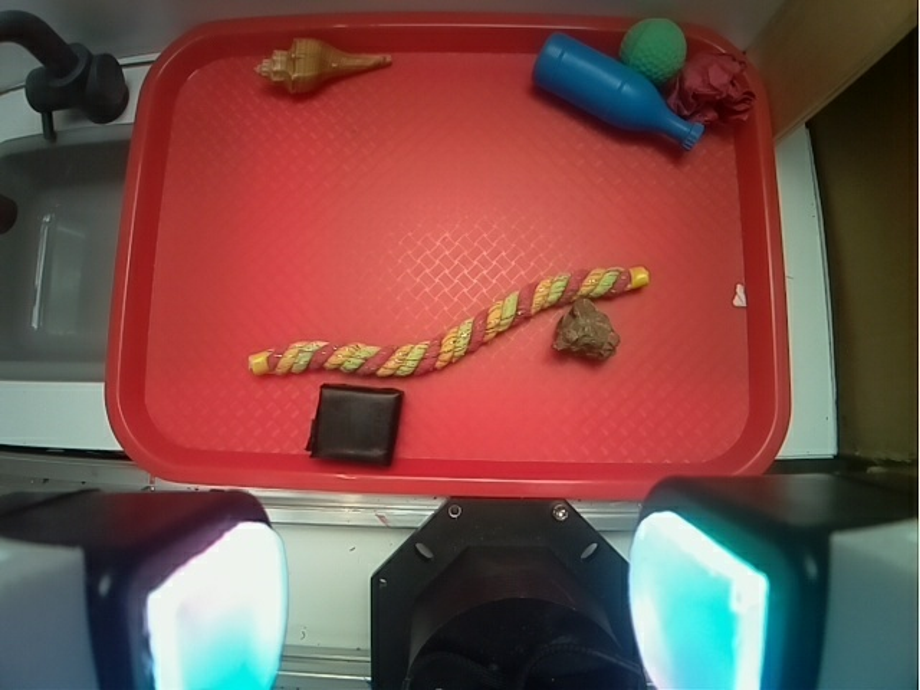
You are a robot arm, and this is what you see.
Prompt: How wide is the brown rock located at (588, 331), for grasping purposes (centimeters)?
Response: 3.6 centimeters.

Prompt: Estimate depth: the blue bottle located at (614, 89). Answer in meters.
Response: 0.278 meters.

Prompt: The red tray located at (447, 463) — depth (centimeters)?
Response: 28.5 centimeters.

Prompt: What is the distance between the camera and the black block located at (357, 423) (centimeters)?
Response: 27.2 centimeters.

